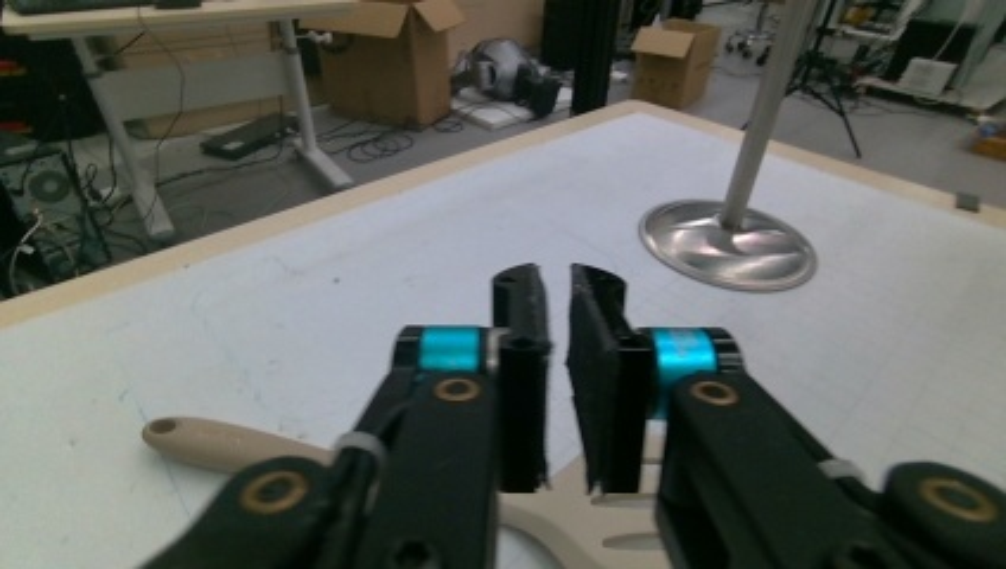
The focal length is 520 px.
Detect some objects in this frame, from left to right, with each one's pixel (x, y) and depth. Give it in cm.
- black computer tower: [48, 231]; 137.9 cm
- white desk: [122, 98]; 159.5 cm
- cardboard box: [169, 48]; 176.5 cm
- white desk: [288, 321]; 35.6 cm
- cardboard box: [385, 62]; 224.1 cm
- beige slotted spatula: [580, 529]; 24.3 cm
- cardboard box: [672, 69]; 265.1 cm
- round metal stand: [729, 245]; 43.5 cm
- black tripod: [812, 60]; 303.5 cm

